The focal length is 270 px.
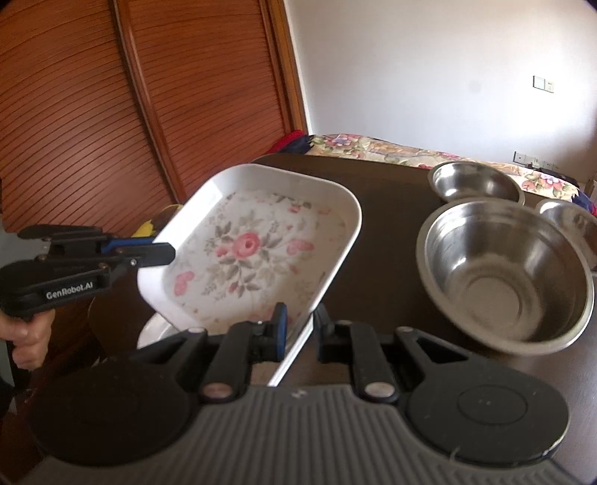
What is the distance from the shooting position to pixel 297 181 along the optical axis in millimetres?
191

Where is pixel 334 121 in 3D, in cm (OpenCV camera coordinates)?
(25.6, -106.9, 216.6)

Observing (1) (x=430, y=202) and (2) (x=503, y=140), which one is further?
(2) (x=503, y=140)

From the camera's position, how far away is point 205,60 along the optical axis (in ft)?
2.716

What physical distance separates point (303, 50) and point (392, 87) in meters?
0.802

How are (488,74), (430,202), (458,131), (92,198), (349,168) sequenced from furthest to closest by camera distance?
(458,131)
(488,74)
(92,198)
(349,168)
(430,202)

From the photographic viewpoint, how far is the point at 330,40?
1.691 meters

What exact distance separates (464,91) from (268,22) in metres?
1.291

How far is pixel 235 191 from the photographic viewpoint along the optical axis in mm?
214

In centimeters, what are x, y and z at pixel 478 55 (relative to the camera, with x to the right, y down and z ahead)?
(110.9, -122.5, 117.1)

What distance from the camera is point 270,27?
1016 millimetres

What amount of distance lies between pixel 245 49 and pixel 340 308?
1188 mm

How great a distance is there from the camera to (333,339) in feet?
0.291

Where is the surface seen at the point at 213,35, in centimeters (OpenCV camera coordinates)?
(-35.0, -83.2, 81.2)

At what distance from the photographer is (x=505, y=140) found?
55.51 inches

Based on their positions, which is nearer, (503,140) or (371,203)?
(371,203)

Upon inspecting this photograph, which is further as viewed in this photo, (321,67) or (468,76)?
(321,67)

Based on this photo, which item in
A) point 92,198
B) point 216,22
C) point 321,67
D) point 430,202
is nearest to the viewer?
point 430,202

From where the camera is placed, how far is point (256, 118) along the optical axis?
1114 mm

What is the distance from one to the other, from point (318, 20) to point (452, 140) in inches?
53.83

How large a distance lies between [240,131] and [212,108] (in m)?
0.168

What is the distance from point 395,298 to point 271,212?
12.6cm

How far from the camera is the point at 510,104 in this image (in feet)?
4.070
